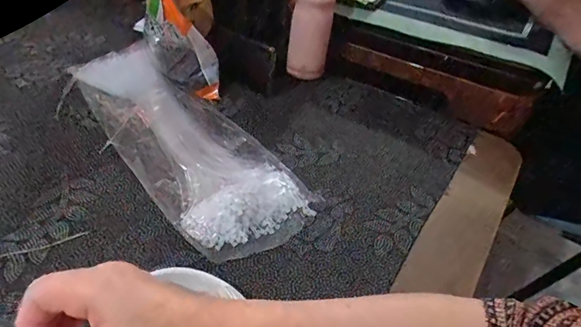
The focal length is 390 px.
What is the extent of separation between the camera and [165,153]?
19.04 inches

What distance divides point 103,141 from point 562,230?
81.8 centimetres

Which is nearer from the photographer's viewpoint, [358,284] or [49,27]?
[358,284]

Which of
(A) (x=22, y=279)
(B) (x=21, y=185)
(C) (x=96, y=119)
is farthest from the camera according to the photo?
(C) (x=96, y=119)

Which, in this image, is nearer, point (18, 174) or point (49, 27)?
point (18, 174)

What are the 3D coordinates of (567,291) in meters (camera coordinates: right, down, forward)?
(0.882, 0.407, 1.256)

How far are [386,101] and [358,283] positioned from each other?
1.155 ft

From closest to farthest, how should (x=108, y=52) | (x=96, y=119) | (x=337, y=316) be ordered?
(x=337, y=316)
(x=96, y=119)
(x=108, y=52)

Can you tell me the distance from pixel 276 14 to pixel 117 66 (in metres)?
0.267

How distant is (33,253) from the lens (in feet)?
1.231

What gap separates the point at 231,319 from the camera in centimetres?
23.7

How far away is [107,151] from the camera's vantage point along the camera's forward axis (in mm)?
486

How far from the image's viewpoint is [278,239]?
406mm

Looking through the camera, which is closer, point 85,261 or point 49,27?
point 85,261

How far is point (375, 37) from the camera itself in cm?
63.9

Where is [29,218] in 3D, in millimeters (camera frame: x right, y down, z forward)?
(-269, 56, 406)

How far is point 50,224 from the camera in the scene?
0.403 metres

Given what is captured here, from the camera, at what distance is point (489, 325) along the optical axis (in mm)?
278

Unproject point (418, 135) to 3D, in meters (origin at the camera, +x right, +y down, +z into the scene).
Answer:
(0.187, -0.041, 0.576)

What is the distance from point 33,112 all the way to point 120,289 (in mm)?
433

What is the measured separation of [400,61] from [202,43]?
1.022 ft

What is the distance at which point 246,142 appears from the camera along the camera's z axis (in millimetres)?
490

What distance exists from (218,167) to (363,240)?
0.184m
